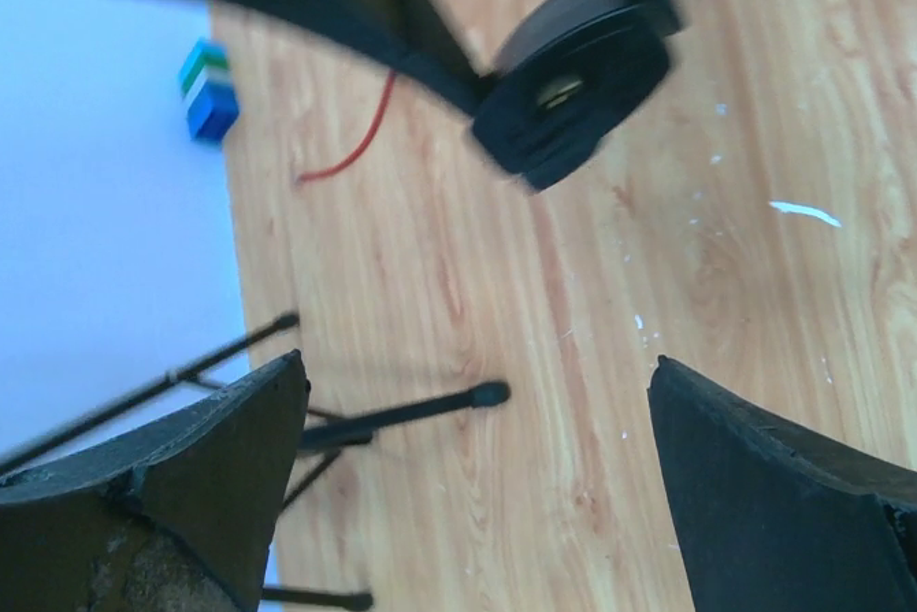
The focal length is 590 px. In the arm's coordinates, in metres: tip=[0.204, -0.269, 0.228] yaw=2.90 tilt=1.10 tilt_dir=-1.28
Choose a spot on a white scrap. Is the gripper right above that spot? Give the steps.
White scrap: at (786, 207)
Going straight down, the gripper lands at: (773, 331)
Gap right in the image ≈ 0.006 m
Gap up in the image ≈ 0.062 m
Image right, in the arm's axes = (cos(yaw), sin(yaw)) = (cos(2.90), sin(2.90)) = (-0.971, 0.239)
Image up, in the arm's axes = (-sin(yaw), cos(yaw)) = (-0.239, -0.971)
Move = gap right × image right + gap up × image up = 0.006 × (-0.971, 0.239) + 0.062 × (-0.239, -0.971) = (-0.021, -0.059) m
Goal = tip + move = (0.204, -0.269) + (-0.021, -0.059) = (0.183, -0.328) m
Distance to move = √((-0.021)² + (-0.059)²) = 0.063 m
Lined up (within 0.02 m)? 0.063 ≥ 0.02, so no
